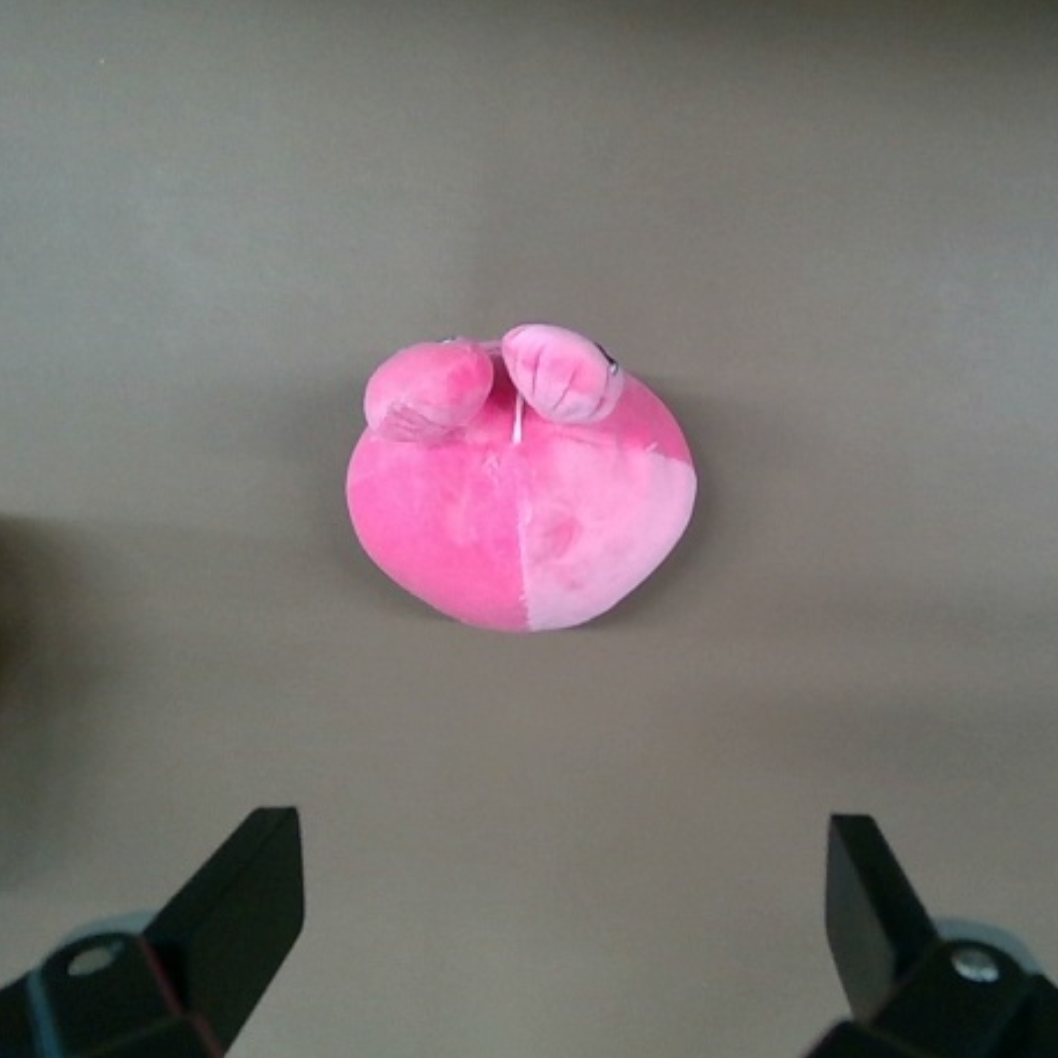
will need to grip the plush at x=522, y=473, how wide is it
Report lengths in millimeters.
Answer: 185 mm
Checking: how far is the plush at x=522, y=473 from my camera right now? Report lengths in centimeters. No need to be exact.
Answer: 43 cm
